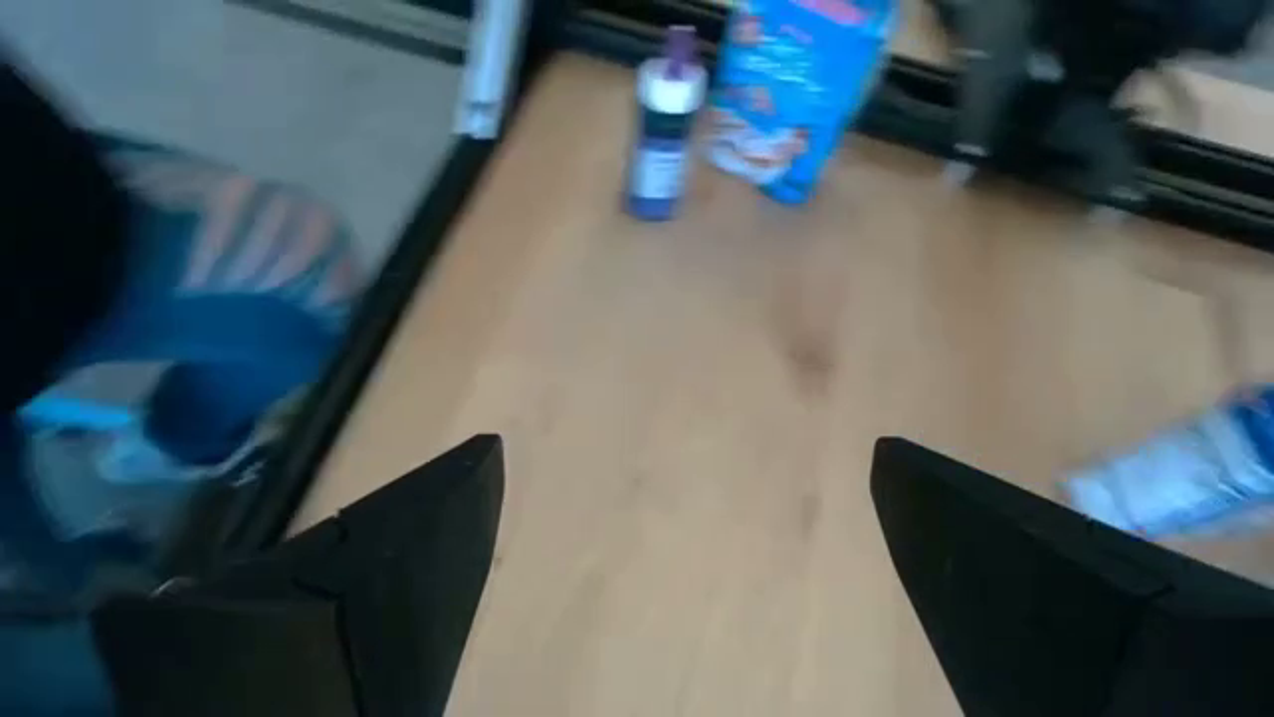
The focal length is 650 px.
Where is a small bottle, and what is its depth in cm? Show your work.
Pixel: (1187, 484)
Endpoints: (1165, 431), (1212, 530)
Size in the image = √((1212 - 1165)² + (530 - 431)²) = 110 px
Actual size ≈ 4.7 cm
Distance from the camera = focal length · actual size / size in the image = 650 · 4.7 / 110 = 27.8 cm
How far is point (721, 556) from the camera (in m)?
0.309
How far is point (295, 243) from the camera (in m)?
0.667
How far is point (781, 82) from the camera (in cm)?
36.0
